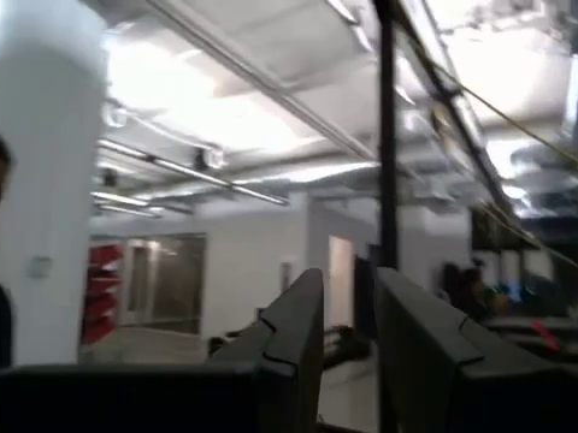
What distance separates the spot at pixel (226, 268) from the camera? Roughly 554.6 centimeters.
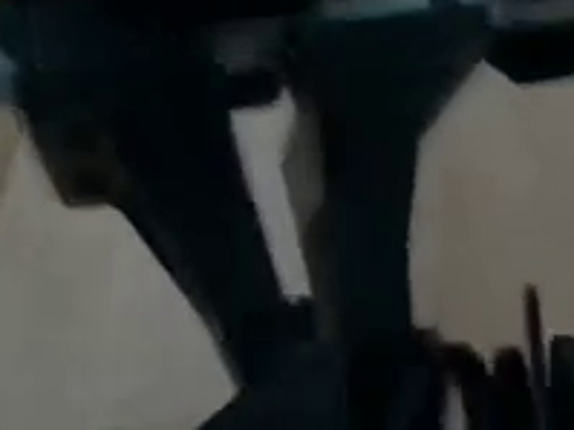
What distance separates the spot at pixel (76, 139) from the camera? Roughly 15.2 centimeters.
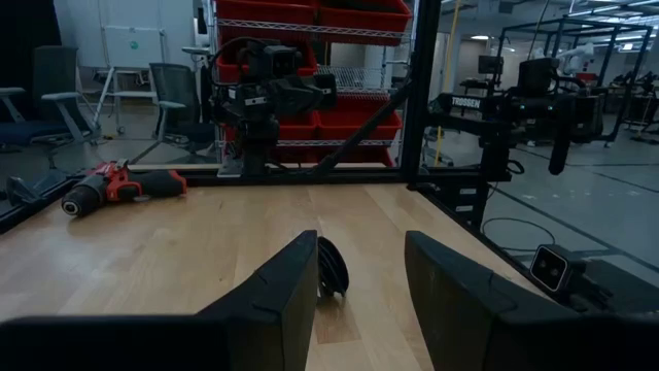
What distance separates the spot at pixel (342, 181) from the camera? Roughly 77.1 centimeters.
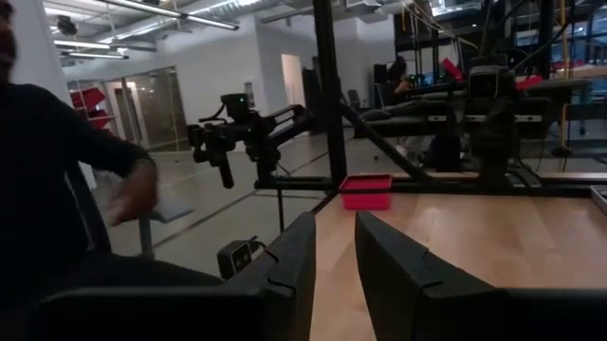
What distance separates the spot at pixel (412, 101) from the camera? Roughly 118.5 centimeters.
